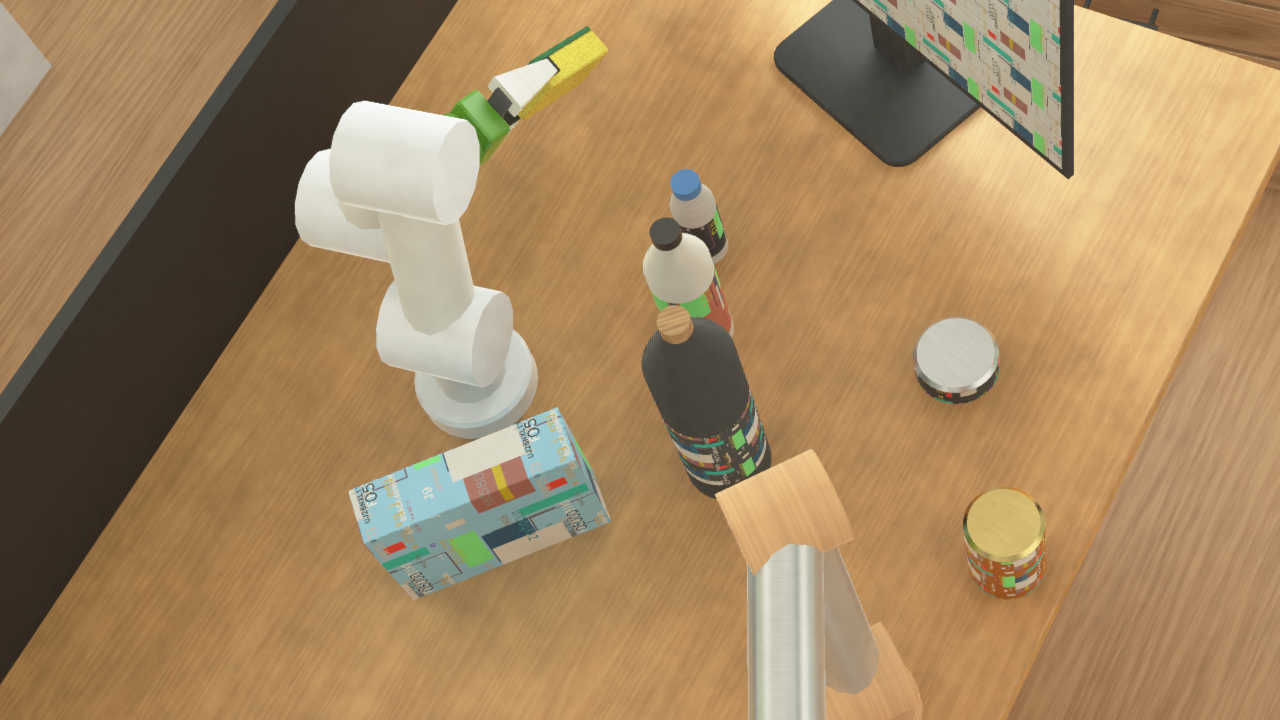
[INFO] sensor-to-surface at (634, 354) distance: 2.06 m
[INFO] sensor-to-surface at (723, 148) distance: 2.16 m
[INFO] sensor-to-bottle at (684, 274) distance: 1.90 m
[INFO] sensor-to-can at (956, 360) distance: 1.95 m
[INFO] sensor-to-surface at (459, 572) distance: 1.97 m
[INFO] sensor-to-box at (480, 505) distance: 1.86 m
[INFO] measured depth of the surface at (1027, 134): 1.95 m
